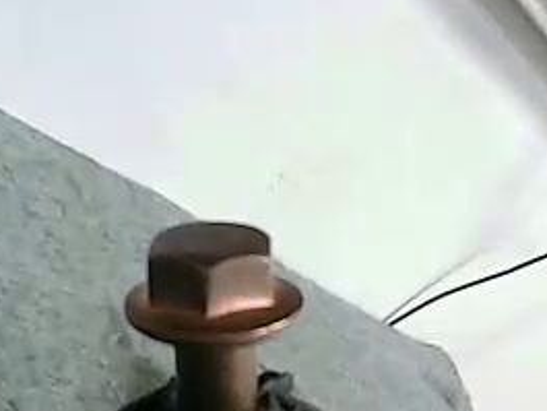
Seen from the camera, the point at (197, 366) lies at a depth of 5 inches.
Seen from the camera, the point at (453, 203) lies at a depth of 29 inches.
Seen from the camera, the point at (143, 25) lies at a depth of 21 inches.
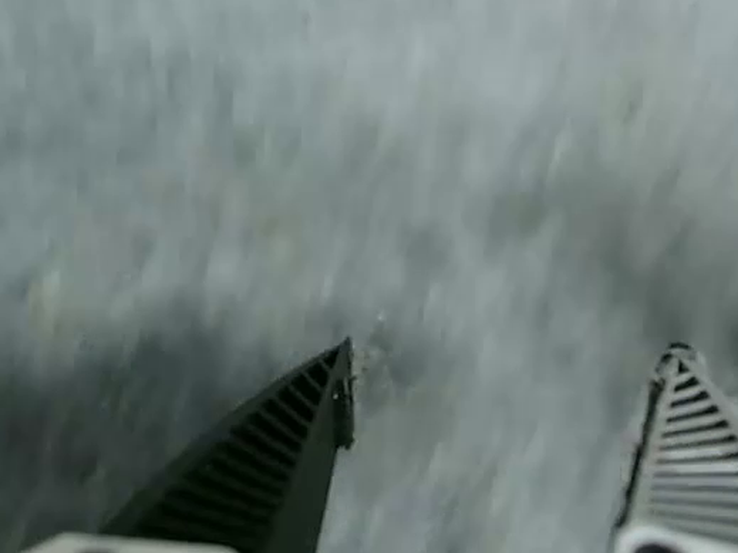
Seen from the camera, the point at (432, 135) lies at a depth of 8 inches.
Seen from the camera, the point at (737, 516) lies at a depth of 3 inches.
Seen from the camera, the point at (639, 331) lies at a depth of 7 inches.
